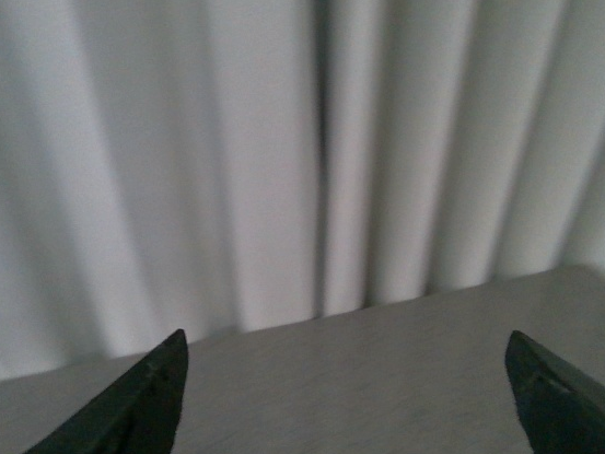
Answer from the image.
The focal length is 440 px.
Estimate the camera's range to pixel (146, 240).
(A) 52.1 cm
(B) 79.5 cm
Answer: A
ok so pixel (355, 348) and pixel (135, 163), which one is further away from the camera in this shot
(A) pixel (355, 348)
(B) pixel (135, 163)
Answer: A
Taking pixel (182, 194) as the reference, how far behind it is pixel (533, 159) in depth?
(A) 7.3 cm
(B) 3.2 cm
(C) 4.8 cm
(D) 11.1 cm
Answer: D
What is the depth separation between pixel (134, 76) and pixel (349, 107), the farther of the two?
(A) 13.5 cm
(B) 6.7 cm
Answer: B
